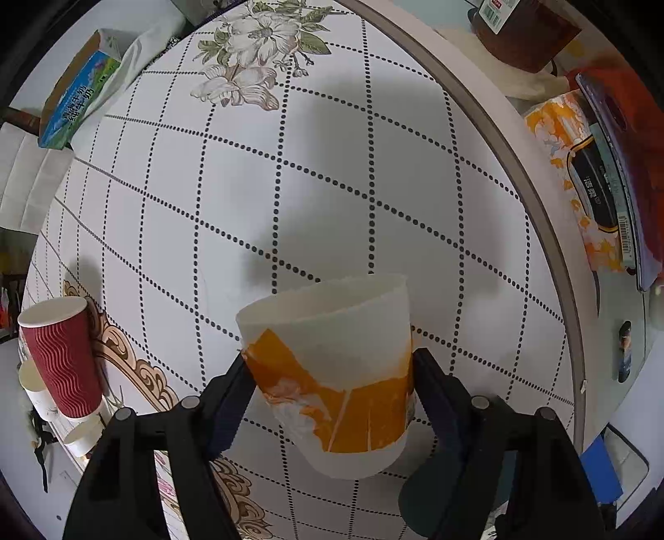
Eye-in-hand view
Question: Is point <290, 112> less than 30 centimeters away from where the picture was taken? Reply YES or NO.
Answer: YES

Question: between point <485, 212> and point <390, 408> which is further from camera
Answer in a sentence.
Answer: Point <485, 212> is further away.

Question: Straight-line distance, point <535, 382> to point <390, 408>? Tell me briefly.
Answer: Straight line: 23.2 centimeters.

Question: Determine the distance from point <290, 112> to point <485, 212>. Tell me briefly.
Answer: Close to 18.8 centimeters.

